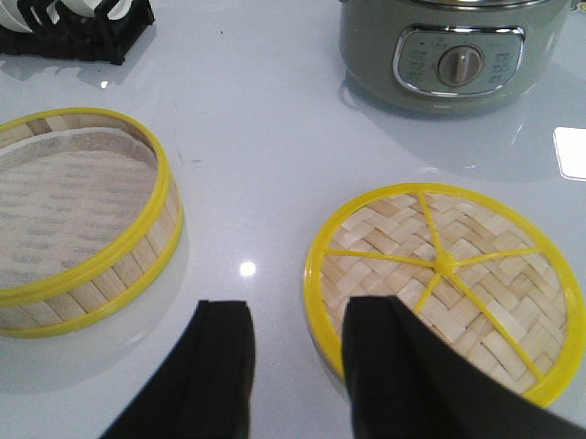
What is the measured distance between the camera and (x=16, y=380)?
13.97 inches

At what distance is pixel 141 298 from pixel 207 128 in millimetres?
224

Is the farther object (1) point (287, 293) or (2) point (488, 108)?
(2) point (488, 108)

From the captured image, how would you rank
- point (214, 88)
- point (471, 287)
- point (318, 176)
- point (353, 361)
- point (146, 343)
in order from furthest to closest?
point (214, 88)
point (318, 176)
point (146, 343)
point (471, 287)
point (353, 361)

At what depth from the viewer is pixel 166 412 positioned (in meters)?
0.070

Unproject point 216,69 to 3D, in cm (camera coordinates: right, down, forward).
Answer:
(-9.9, -18.7, 60.7)

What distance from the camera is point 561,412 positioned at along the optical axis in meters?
0.325

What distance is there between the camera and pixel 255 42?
644 mm

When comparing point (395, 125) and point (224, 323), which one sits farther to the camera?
point (395, 125)

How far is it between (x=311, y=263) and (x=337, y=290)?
34 mm

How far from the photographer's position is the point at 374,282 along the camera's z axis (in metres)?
0.359

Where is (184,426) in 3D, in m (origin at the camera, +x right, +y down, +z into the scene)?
(-0.015, 0.032, 0.066)

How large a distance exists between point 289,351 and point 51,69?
1.701ft

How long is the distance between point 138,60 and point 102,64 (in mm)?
50

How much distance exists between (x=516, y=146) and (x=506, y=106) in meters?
0.068

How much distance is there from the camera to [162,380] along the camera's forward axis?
0.254 feet

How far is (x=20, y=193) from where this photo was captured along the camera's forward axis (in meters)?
0.437

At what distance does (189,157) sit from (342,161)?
17.1 cm

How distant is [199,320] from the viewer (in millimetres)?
95

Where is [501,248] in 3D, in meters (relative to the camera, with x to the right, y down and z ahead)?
(0.174, 0.032, 0.374)

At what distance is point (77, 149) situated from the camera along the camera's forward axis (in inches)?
18.42

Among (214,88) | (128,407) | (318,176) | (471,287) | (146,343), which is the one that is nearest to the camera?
(128,407)

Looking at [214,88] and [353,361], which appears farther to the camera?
[214,88]
